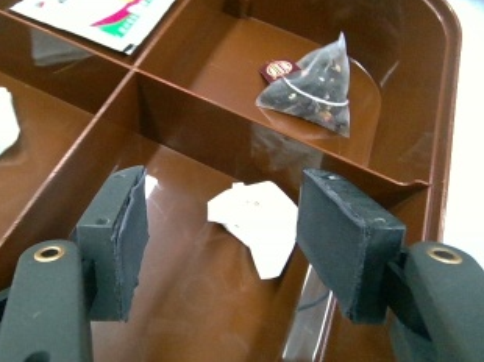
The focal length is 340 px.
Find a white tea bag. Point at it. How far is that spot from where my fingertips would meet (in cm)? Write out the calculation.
Where the fingertips would meet: at (222, 197), depth ≈ 11.4 cm
White tea bag: at (258, 222), depth ≈ 15.1 cm
Ahead = object depth − fingertip depth = 15.1 − 11.4 = 3.7 cm
Right of the fingertips ≈ 1.9 cm
Down from the fingertips ≈ 1.4 cm
Distance = √(ahead² + right² + down²) = √(3.7² + 1.9² + 1.4²) = 4.4 cm
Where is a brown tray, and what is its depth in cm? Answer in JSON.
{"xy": [433, 105], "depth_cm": 14.6}
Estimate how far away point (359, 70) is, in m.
0.22
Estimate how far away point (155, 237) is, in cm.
15.9
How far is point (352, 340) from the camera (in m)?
0.13
